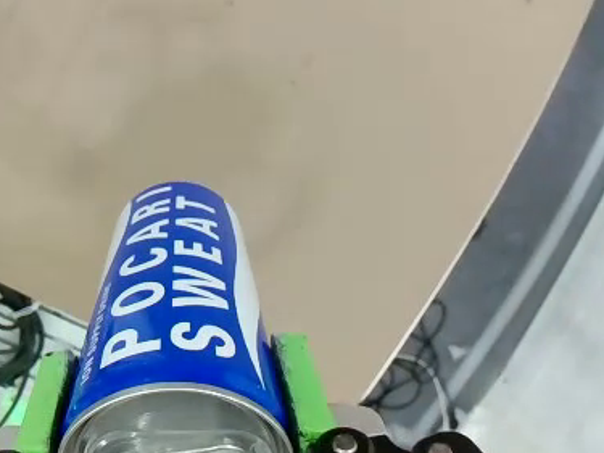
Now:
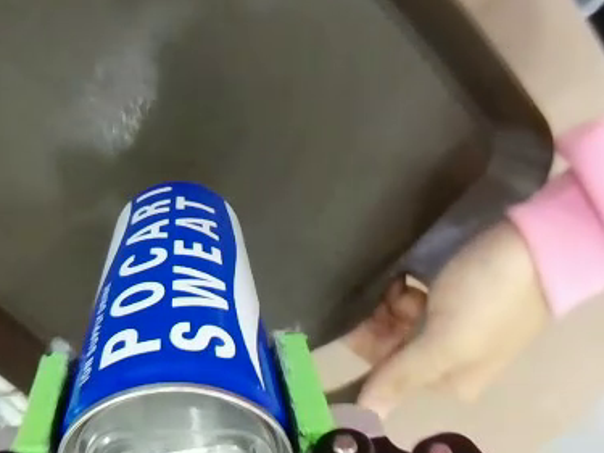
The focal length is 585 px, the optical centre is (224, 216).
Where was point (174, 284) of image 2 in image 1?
moved
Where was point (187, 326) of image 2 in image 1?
moved
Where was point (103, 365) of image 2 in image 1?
on the gripper
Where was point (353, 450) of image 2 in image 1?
on the gripper
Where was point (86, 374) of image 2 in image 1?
on the gripper
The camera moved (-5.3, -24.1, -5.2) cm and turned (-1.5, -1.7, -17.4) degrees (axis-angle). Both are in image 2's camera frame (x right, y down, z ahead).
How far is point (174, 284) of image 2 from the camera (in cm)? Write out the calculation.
In image 1: it moved, so can't triangulate
Depth by eye ≈ 13.6 cm
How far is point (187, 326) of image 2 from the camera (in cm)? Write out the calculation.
In image 1: it moved, so can't triangulate
Depth by eye ≈ 12.0 cm
